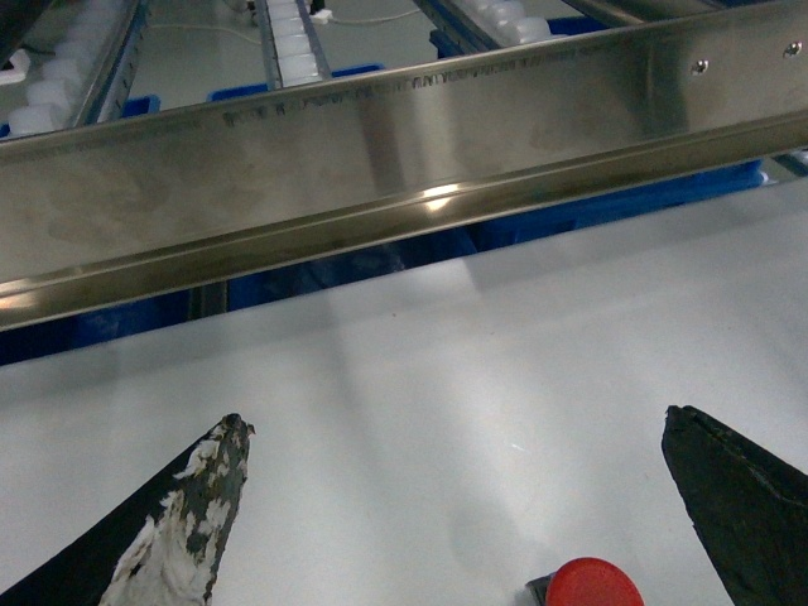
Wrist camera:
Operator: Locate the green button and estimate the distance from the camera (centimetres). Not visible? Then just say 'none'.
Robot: none
